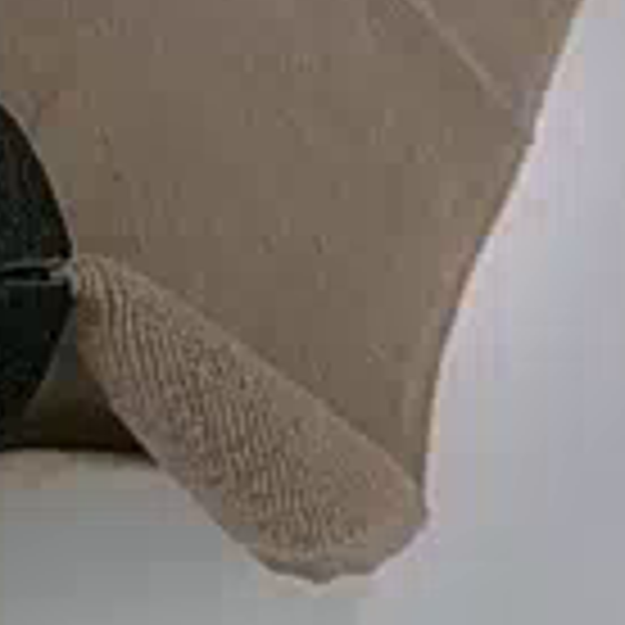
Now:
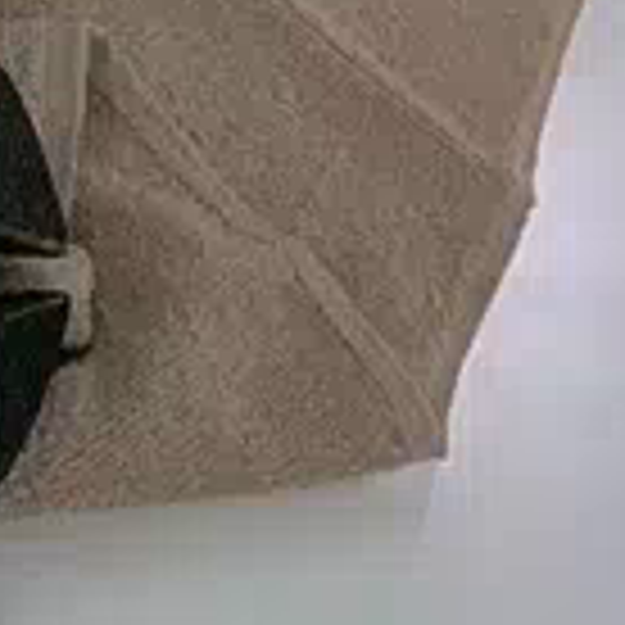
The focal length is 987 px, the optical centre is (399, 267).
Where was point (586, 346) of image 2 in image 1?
[566, 256]
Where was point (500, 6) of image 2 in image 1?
out of view
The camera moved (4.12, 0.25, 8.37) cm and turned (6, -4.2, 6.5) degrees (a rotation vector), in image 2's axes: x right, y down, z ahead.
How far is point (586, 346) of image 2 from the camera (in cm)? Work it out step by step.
Match in image 1: (566, 256)
Lens distortion: small
Corrected for the turn = (566, 256) rotated by (-6, 4.2, -6.5) degrees = (646, 337)
Shift in x = 646 - 586 = 60 px
Pixels from centre = 646 - 399 = 247 px
Depth = (focal length * move right - pixels from centre * move ahead) / shift = (987 * 4.12 - 247 * 8.37) / 60 = (4066.44 - 2067.39) / 60 = 1999.05 / 60 = 33.3 cm
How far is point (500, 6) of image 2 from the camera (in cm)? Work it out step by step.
Match in image 1: out of view, so can't triangulate
Depth ≈ 36.0 cm
